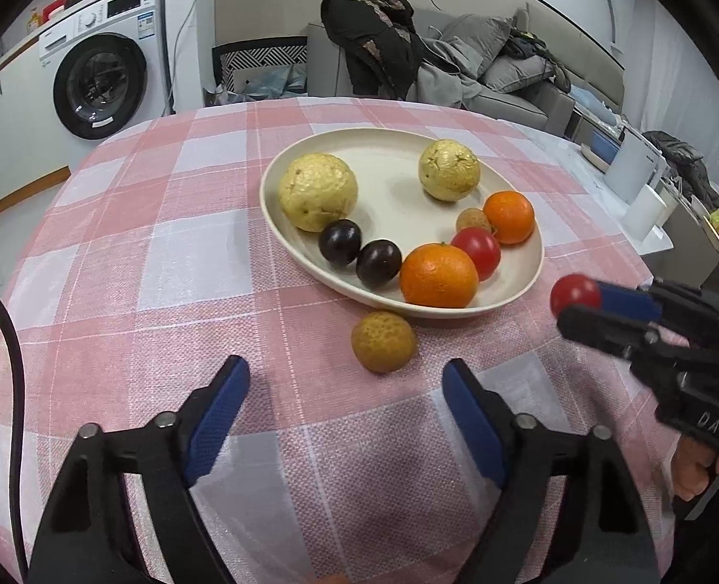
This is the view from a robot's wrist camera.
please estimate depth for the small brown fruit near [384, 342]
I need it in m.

0.120

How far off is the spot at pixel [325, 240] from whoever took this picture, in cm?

14.9

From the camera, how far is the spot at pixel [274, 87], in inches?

50.1

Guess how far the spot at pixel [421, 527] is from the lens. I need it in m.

0.094

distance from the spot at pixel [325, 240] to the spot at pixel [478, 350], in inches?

4.0

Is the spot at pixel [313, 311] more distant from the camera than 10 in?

No

